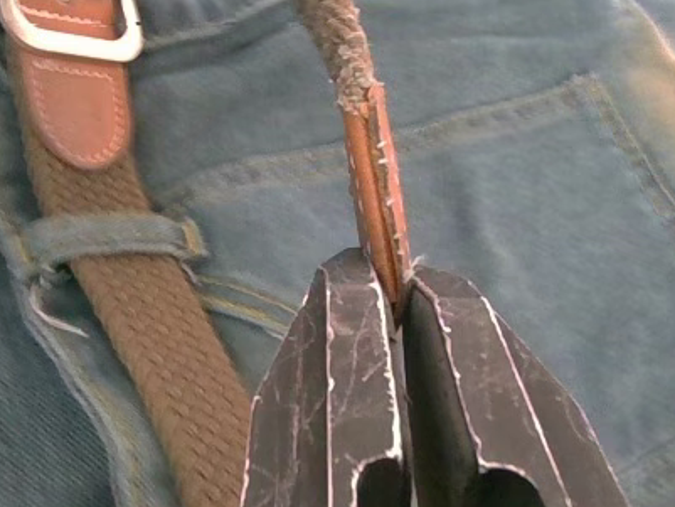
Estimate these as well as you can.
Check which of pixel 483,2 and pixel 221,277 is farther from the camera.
pixel 483,2
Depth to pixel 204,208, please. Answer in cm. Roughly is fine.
20
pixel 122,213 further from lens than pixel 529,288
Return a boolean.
False
